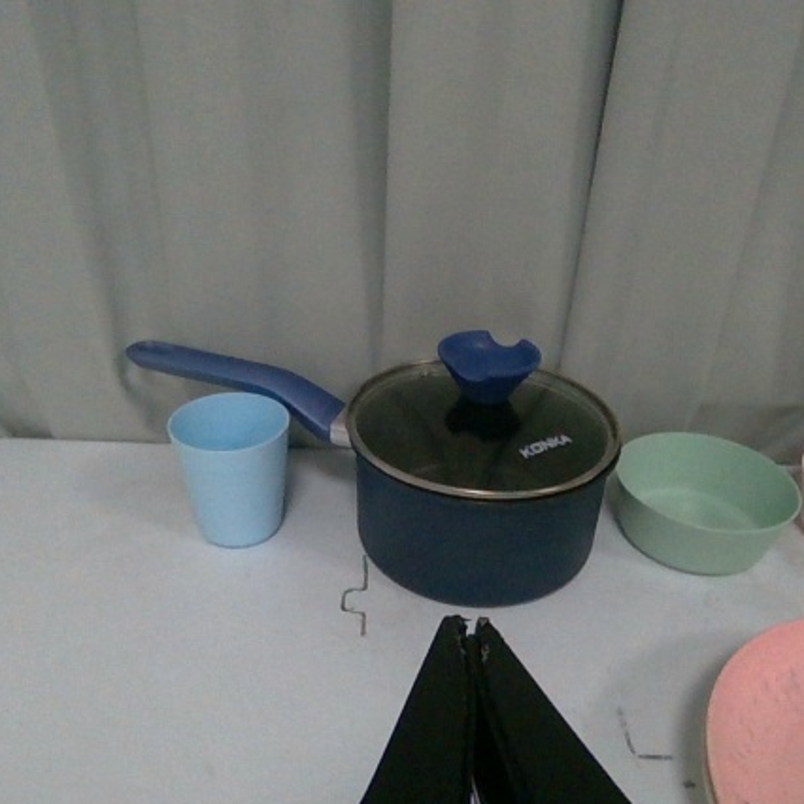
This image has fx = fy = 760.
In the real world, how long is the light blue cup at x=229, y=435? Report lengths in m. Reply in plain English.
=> The estimated length of the light blue cup at x=229, y=435 is 0.103 metres.
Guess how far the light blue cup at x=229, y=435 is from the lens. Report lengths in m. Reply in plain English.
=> The light blue cup at x=229, y=435 appears at a camera distance of 0.518 metres.
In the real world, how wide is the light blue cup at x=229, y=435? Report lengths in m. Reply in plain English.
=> The width of the light blue cup at x=229, y=435 is 0.065 metres.
